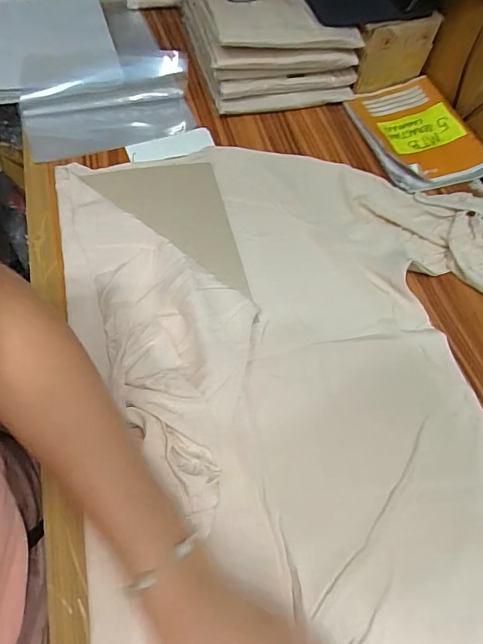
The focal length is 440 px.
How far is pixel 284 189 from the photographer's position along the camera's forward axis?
0.583 metres

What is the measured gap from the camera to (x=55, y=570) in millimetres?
366

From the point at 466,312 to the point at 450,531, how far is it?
0.259 m

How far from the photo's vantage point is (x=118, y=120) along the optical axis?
65.9 centimetres

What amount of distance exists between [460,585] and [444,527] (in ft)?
0.150

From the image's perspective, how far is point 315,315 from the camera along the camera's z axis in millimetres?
498

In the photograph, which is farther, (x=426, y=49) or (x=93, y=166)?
(x=426, y=49)

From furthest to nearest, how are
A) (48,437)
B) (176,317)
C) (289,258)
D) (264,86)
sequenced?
(264,86)
(289,258)
(176,317)
(48,437)

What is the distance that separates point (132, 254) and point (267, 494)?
0.300 m

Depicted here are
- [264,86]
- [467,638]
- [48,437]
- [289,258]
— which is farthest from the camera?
[264,86]

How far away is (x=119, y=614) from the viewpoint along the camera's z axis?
1.136 feet

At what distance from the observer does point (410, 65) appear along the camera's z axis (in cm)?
68.5

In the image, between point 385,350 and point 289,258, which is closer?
point 385,350

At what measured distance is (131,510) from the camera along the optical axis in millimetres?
256

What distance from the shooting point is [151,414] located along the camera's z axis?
39.0 cm

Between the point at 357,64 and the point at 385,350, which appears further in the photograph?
the point at 357,64

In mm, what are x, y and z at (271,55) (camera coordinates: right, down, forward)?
(41, -362, 601)

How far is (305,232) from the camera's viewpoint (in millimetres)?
556

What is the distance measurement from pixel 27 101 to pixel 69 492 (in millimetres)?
578

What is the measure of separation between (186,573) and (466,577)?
270mm

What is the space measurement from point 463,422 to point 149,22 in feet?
2.755

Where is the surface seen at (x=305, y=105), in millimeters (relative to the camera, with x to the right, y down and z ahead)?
(100, -337, 688)

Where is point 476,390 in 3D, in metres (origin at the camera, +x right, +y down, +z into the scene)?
(0.249, 0.073, 0.472)
